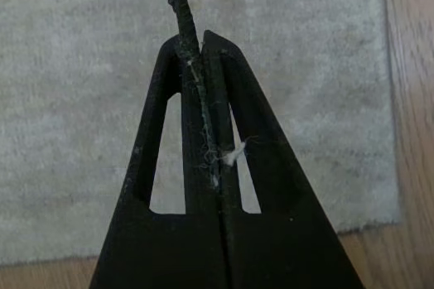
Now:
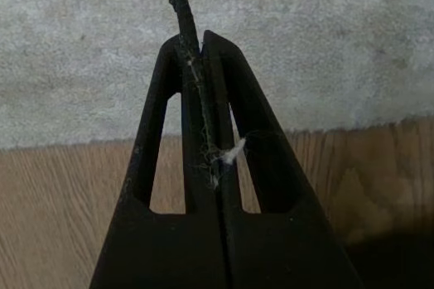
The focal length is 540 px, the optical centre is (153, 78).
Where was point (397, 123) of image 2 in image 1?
[362, 230]
